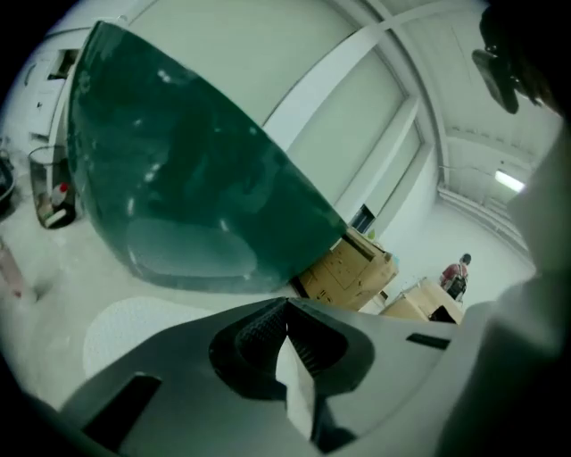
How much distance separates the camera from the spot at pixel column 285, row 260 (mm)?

506

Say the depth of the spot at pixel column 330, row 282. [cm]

71.0

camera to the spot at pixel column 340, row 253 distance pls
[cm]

72.2

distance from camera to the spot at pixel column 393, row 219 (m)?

1.704

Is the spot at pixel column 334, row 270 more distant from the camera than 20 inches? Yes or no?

Yes

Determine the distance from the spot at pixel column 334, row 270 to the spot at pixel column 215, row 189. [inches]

27.6

